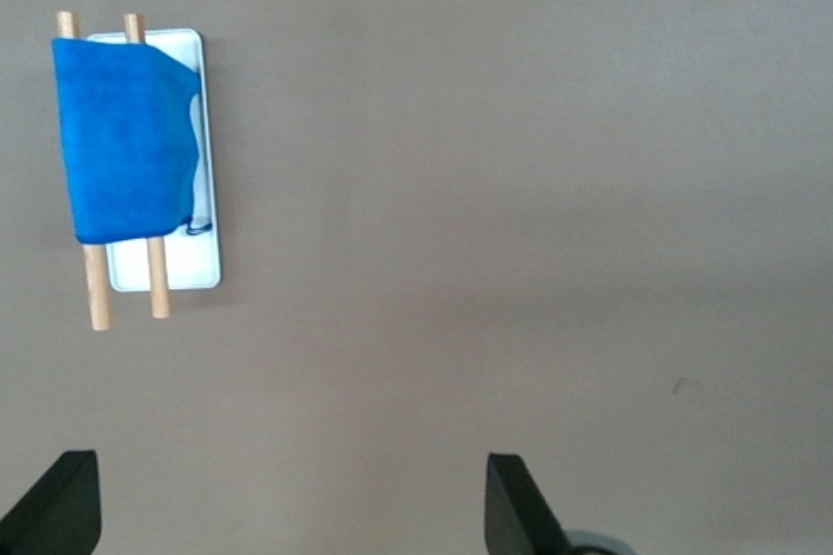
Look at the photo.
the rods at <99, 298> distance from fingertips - 39.2 cm.
